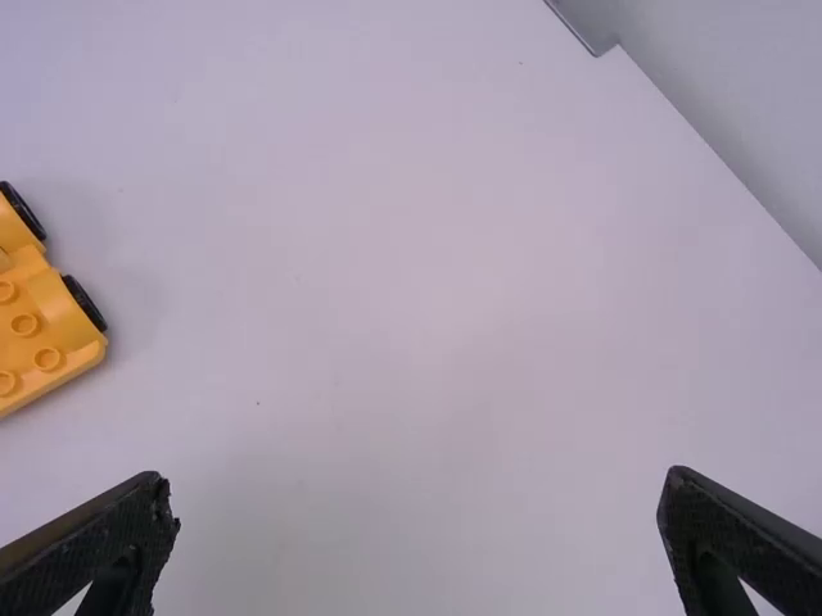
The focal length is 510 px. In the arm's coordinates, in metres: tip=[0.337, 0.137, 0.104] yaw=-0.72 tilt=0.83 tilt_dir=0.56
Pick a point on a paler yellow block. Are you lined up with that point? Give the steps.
Paler yellow block: at (53, 327)
Spot straight below the gripper: (321, 491)
Error right in the picture ≈ -0.107 m
Error up in the picture ≈ 0.059 m
Picture right, in the arm's axes = (cos(yaw), sin(yaw)) = (cos(-0.72), sin(-0.72)) = (0.752, -0.659)
Picture up, in the arm's axes = (-sin(yaw), cos(yaw)) = (0.659, 0.752)
Move = error right × picture right + error up × picture up = -0.107 × (0.752, -0.659) + 0.059 × (0.659, 0.752) = (-0.042, 0.115) m
Target = tip + move = (0.337, 0.137) + (-0.042, 0.115) = (0.295, 0.252) m
Length of the move = √((-0.042)² + 0.115²) = 0.122 m
Lined up (within 0.02 m)? 0.122 ≥ 0.02, so no
